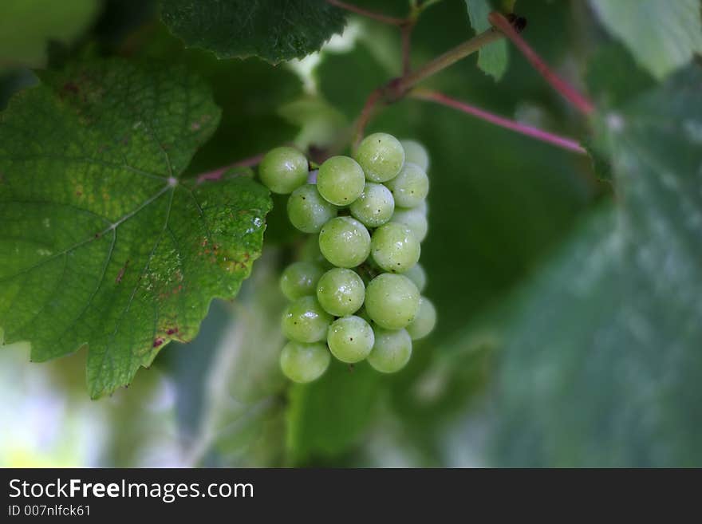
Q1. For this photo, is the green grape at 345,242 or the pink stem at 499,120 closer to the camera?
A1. It's the green grape.

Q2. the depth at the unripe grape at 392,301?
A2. Close to 26 centimeters.

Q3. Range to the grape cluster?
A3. Roughly 26 centimeters from the viewpoint.

